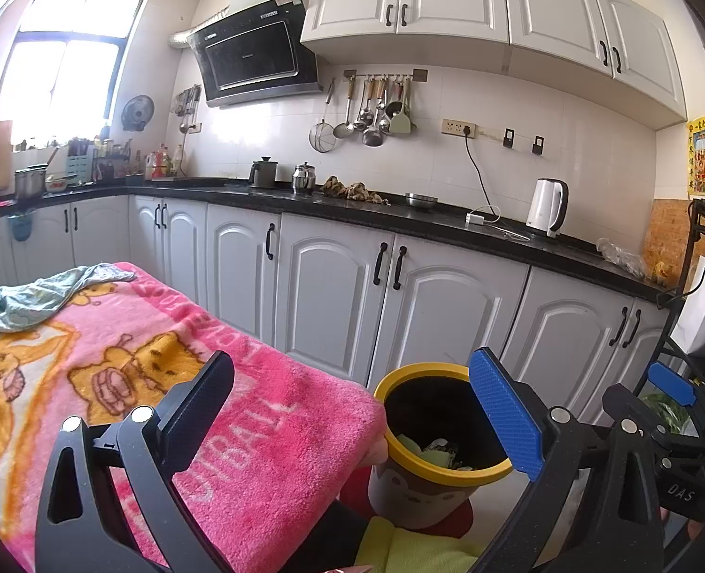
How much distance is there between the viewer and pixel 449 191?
1.208 m

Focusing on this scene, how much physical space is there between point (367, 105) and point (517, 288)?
110.3 centimetres

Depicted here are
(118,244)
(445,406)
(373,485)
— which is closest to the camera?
(373,485)

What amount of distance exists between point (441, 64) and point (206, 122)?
5.277 ft

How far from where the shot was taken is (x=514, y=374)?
76.4cm

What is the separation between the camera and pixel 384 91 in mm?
1171

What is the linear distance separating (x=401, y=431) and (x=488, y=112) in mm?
1293

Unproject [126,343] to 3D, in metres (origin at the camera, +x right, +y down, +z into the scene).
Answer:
(-0.352, 0.093, 0.345)

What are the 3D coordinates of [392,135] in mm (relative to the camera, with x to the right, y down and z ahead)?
(195, -716, 1236)

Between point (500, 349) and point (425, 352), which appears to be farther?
point (425, 352)

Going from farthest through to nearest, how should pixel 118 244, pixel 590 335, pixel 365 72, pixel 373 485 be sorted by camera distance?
pixel 118 244 → pixel 365 72 → pixel 590 335 → pixel 373 485

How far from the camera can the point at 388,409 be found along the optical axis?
487 millimetres

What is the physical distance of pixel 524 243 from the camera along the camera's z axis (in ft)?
2.210

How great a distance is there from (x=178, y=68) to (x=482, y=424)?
3.010 metres

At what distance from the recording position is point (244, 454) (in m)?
0.239

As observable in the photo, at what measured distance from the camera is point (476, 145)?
3.616 ft

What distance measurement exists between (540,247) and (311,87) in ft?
4.296

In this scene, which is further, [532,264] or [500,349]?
[500,349]

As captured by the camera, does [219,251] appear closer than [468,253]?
No

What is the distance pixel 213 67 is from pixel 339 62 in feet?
2.847

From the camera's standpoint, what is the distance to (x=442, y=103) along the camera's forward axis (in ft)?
3.611

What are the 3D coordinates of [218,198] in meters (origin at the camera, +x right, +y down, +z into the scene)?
(-0.530, -0.344, 1.017)

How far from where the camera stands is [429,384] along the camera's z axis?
1.721ft
